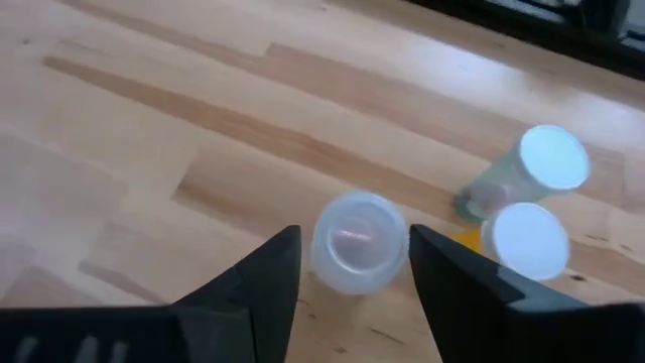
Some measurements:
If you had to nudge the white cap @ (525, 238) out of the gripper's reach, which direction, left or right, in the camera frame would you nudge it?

right

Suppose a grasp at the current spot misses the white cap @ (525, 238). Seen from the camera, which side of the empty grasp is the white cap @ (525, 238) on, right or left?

right

